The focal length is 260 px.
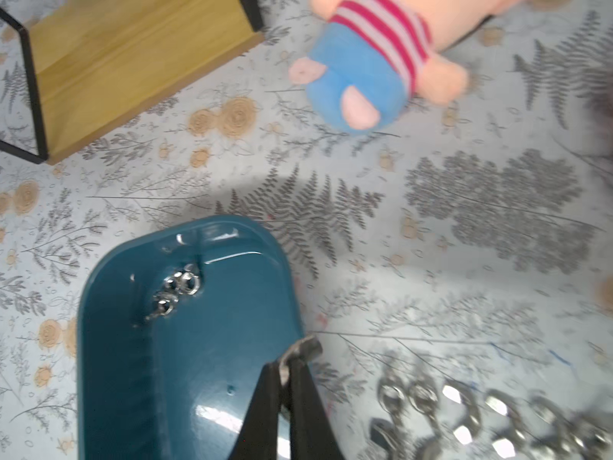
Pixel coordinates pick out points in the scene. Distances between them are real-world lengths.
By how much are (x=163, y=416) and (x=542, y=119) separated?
1.288 ft

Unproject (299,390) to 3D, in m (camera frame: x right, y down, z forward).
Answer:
(-0.002, 0.045, 0.078)

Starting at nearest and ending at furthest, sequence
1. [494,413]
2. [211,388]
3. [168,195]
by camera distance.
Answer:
[494,413] < [211,388] < [168,195]

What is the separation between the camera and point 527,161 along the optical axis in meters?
0.221

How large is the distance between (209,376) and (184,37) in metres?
0.339

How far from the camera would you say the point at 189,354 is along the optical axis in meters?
0.223

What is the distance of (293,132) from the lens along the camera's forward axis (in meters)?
0.253

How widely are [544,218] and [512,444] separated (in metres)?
0.151

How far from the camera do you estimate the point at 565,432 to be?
18.6 centimetres

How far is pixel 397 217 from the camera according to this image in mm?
225

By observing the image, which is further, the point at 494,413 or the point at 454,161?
the point at 454,161

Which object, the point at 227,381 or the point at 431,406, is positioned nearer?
the point at 431,406

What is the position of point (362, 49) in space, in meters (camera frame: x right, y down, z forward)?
(0.038, -0.116, 0.182)

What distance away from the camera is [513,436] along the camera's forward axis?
18.9 cm

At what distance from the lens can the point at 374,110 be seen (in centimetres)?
18.8

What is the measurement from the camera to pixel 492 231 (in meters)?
0.215

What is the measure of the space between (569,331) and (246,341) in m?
0.237
